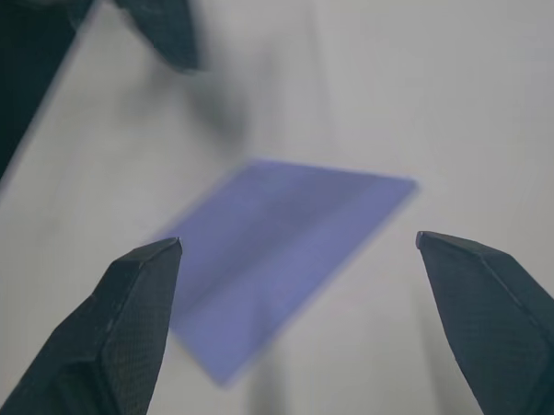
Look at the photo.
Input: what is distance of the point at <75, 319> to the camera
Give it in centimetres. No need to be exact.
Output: 6 centimetres.
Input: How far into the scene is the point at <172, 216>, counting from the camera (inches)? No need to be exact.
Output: 8 inches.
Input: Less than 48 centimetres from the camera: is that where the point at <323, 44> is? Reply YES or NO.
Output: YES.
